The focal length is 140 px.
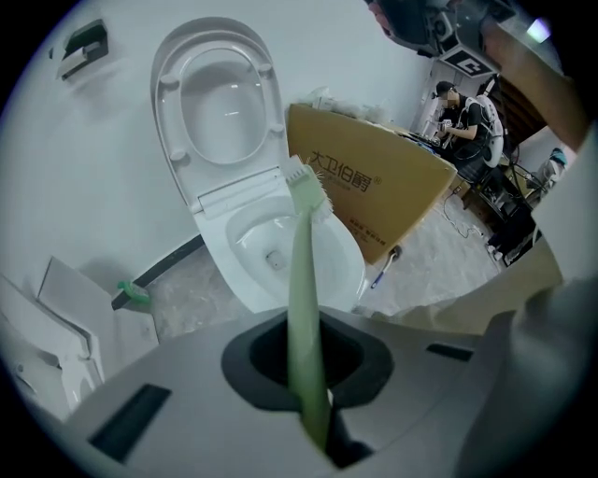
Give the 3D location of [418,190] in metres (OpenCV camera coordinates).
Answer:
(0.404, -0.163, 0.386)

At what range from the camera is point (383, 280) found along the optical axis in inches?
27.56

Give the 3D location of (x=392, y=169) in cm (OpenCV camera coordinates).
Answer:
(32.8, -24.5, 41.6)

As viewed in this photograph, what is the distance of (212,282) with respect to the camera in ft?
2.091

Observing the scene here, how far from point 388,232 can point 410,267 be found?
42.3 cm

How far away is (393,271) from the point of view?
73.7 cm

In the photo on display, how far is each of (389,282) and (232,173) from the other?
893 mm

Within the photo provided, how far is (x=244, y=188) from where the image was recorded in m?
0.408

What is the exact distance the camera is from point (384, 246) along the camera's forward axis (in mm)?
620

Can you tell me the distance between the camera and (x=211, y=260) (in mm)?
705

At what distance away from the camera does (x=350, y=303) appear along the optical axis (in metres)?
0.257

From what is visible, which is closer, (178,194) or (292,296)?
(292,296)

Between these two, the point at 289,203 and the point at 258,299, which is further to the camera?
the point at 289,203

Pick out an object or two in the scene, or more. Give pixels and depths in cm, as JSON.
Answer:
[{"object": "bowl", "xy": [253, 245], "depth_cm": 51.2}, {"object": "pale green toilet brush handle", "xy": [305, 308], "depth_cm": 8.7}]

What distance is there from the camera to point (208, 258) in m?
0.710

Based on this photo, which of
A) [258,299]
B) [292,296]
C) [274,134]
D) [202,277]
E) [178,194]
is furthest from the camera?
[202,277]

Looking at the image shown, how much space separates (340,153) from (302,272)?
601mm

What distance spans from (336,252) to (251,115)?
1.582 feet
